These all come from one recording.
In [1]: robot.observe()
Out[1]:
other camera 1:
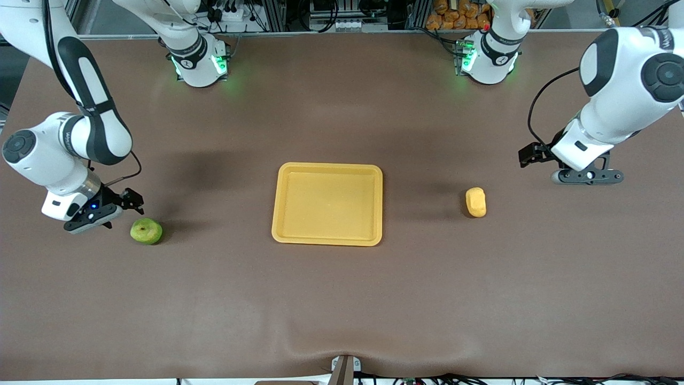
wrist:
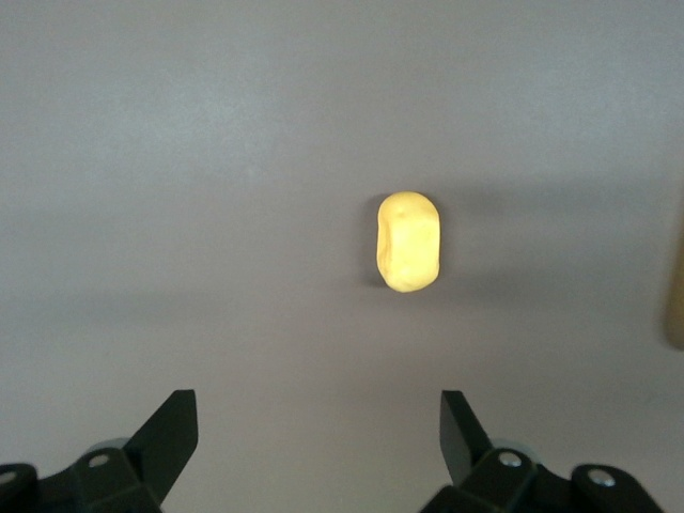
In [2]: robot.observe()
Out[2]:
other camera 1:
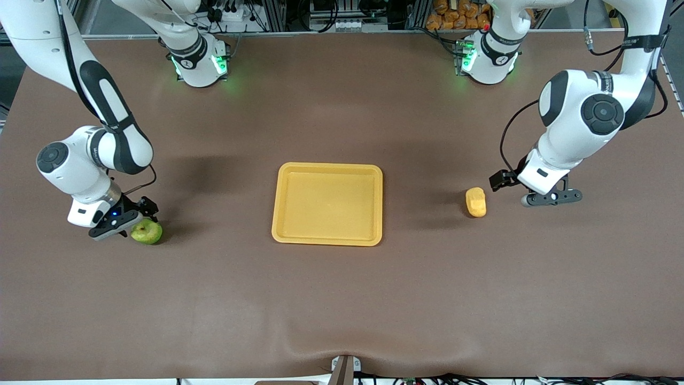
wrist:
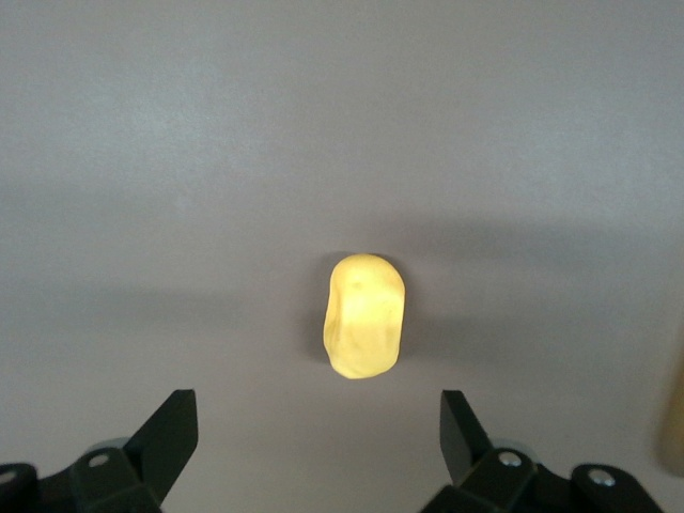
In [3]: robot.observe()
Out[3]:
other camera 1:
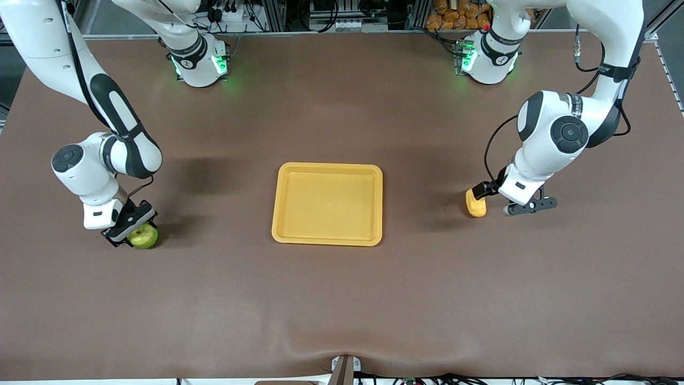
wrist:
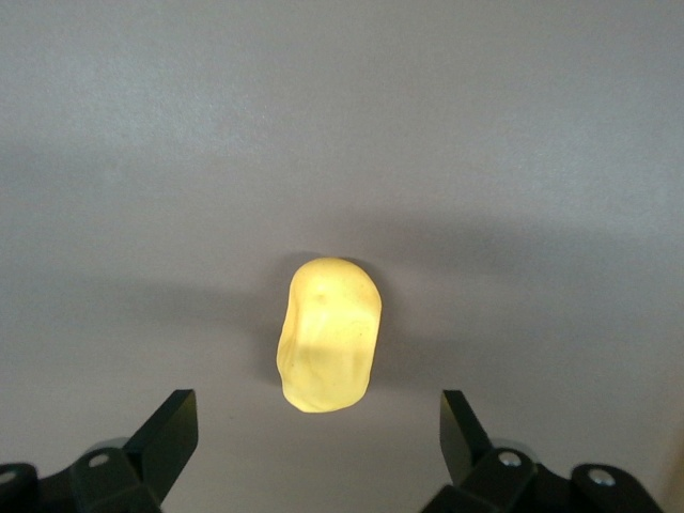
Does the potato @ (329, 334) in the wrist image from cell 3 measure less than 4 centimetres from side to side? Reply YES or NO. NO
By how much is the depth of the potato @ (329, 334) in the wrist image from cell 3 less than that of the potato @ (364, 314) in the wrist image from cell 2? 6.2 centimetres
